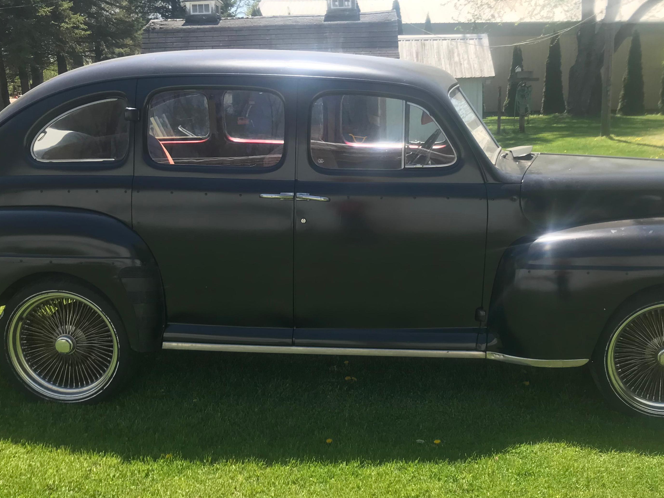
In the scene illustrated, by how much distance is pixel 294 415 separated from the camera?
4019mm

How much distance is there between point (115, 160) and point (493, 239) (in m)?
2.22

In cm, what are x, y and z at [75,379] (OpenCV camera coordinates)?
(-157, 80, 433)

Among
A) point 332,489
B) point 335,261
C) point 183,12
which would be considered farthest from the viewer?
point 183,12

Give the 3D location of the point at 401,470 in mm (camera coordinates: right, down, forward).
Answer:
(348, 1111, 3435)

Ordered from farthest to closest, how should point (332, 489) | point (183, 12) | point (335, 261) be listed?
point (183, 12)
point (335, 261)
point (332, 489)

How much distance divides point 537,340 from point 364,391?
115cm

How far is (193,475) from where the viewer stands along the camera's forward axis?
137 inches

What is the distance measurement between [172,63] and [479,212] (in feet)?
6.52

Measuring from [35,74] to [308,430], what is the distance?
30.7m

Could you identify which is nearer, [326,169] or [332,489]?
[332,489]

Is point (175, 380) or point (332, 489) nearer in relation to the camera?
point (332, 489)

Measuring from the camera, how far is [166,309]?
414 centimetres

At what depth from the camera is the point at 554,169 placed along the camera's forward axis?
13.7 feet

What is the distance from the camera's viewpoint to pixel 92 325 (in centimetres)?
422

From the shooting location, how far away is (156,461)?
11.9 ft

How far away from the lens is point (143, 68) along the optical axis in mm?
4133

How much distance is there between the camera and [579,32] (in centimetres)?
2857

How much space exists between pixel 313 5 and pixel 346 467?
36.8 metres

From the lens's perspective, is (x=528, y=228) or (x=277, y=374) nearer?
(x=528, y=228)

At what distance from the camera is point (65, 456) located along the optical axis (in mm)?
3688

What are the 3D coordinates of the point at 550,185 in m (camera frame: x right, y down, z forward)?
(1.25, -0.36, 3.88)

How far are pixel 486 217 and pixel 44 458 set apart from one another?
2679 millimetres
